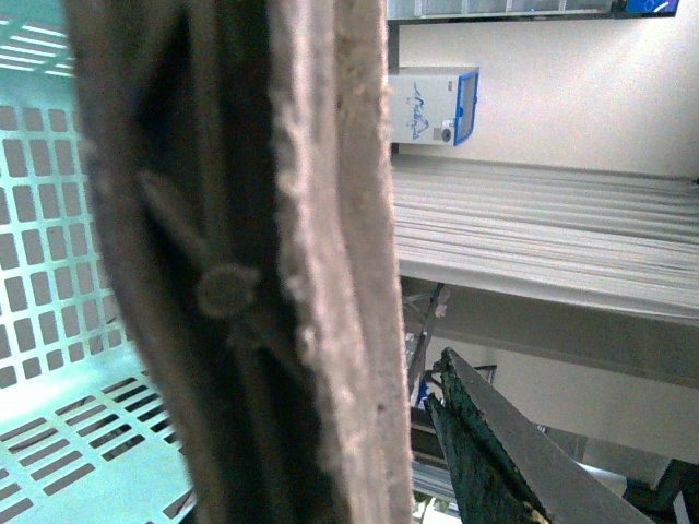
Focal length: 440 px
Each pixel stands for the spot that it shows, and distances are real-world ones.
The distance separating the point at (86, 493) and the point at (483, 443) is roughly 26.2 cm.
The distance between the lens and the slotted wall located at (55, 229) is 28.1 cm.
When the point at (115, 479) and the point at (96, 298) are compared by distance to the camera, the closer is the point at (115, 479).
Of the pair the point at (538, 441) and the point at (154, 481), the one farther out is the point at (154, 481).
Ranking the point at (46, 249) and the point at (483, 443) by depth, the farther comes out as the point at (46, 249).
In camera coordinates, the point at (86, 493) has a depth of 24.5 cm.
